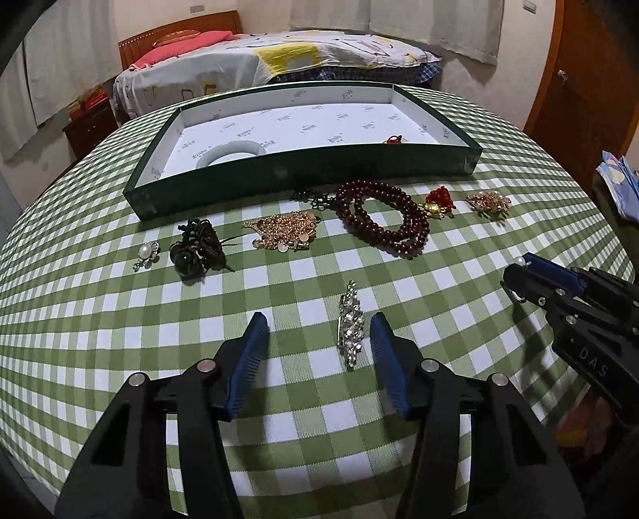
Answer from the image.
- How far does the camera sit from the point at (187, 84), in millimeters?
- Roughly 617 mm
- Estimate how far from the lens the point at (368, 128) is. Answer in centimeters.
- Roughly 26.1 cm
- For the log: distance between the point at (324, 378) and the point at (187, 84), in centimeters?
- Roughly 96.8 cm
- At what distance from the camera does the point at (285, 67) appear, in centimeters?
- Roughly 49.6 cm
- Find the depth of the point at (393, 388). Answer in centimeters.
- Roughly 7.6 cm
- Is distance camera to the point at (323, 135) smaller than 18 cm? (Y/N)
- N
